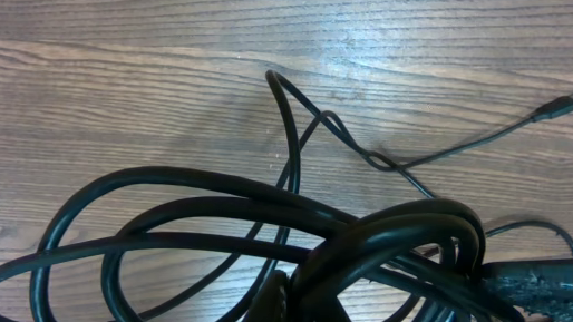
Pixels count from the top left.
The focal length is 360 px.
**From point (x=76, y=320), how far is point (x=537, y=206) (cm)? Don't use digits.**
forty-five centimetres

**How far away from the viewer does point (x=419, y=184) sit (cm)? Don't use digits.**
thirty-two centimetres

**Which has more distance from the camera: point (x=8, y=315) or point (x=483, y=74)?**
point (x=8, y=315)

**How far does the camera sit from point (x=493, y=83) (cm)? Don't use digits.**
thirty centimetres

**Farther one, point (x=76, y=320) or point (x=380, y=68)?**
point (x=76, y=320)

**Tell me the distance from the viewpoint to point (x=537, y=206). Use cm. Don't use digits.**
thirty-two centimetres

